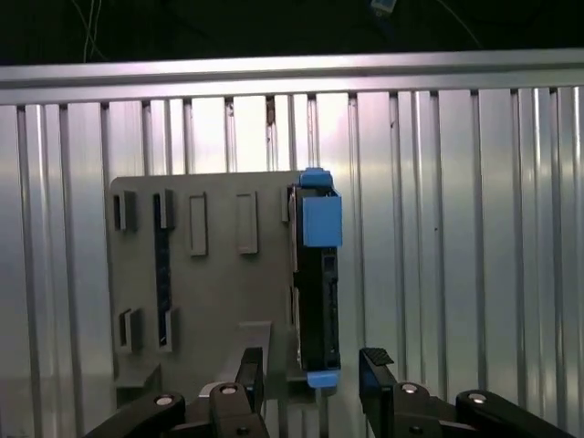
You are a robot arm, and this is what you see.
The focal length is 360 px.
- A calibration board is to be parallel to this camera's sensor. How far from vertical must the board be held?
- Approx. 89 degrees.
